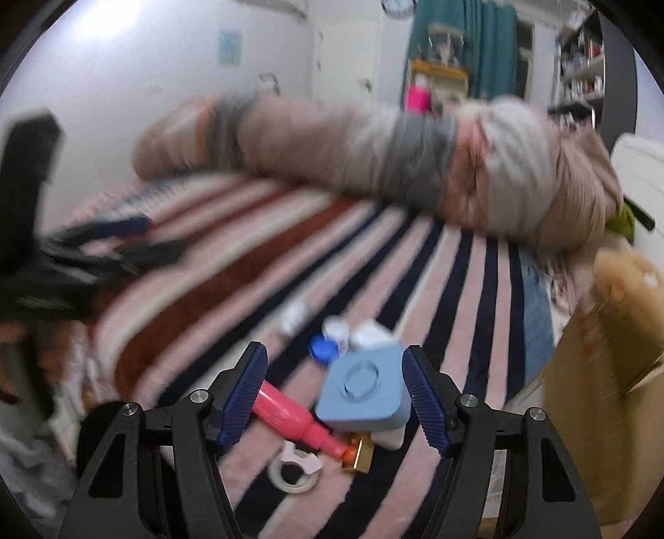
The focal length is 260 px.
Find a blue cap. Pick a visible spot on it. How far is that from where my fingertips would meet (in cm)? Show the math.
Where the fingertips would meet: at (333, 353), depth ≈ 12.9 cm
Blue cap: at (323, 348), depth ≈ 27.0 cm
Forward = object depth - fingertip depth = 27.0 - 12.9 = 14.1 cm
Right of the fingertips ≈ -1.0 cm
Down from the fingertips ≈ 3.5 cm
Total distance = √(forward² + right² + down²) = √(14.1² + (-1.0)² + 3.5²) = 14.6 cm
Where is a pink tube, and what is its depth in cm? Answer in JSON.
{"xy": [290, 417], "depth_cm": 19.7}
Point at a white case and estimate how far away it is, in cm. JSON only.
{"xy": [369, 333], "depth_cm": 28.9}
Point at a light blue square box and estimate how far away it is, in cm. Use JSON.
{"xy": [365, 390], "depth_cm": 20.4}
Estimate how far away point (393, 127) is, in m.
0.499
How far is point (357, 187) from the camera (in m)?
0.601
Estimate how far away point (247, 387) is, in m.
0.086
